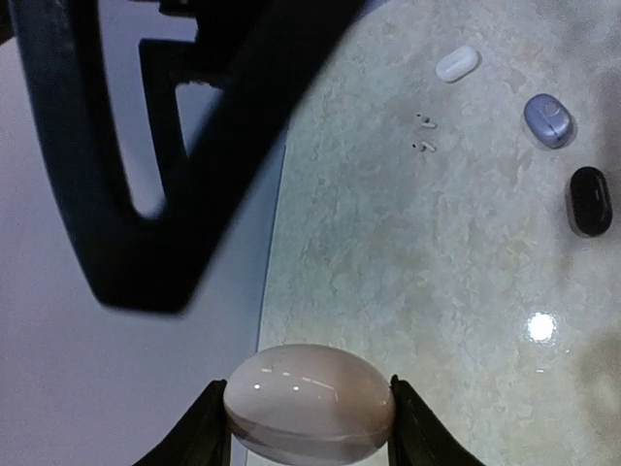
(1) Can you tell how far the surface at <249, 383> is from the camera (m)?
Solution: Roughly 0.076 m
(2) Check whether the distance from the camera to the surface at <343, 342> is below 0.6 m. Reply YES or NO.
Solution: YES
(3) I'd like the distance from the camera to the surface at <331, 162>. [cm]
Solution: Roughly 58.6 cm
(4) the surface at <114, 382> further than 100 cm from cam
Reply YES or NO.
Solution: NO
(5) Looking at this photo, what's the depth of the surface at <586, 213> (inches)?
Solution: Roughly 8.9 in
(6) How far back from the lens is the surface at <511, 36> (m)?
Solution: Roughly 0.334 m
